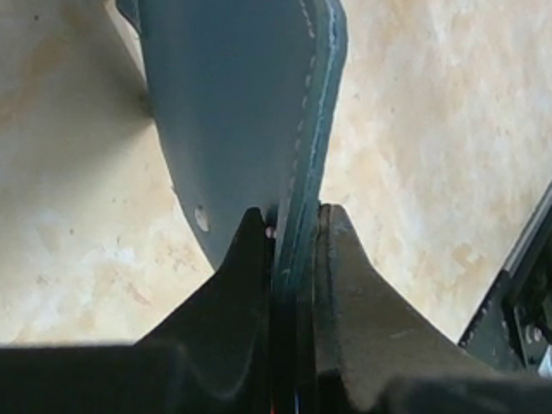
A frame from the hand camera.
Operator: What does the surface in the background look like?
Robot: It's a pale cream surface with mottled tan and beige patches.
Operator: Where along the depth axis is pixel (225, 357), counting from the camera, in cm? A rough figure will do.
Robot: About 8 cm
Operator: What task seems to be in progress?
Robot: Picking up or moving a flat item
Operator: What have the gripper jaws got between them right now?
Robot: They're pinching the edge of a flat blue-grey item with a stitched border.
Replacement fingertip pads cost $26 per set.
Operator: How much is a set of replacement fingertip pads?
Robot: A set of replacement fingertip pads is $26.
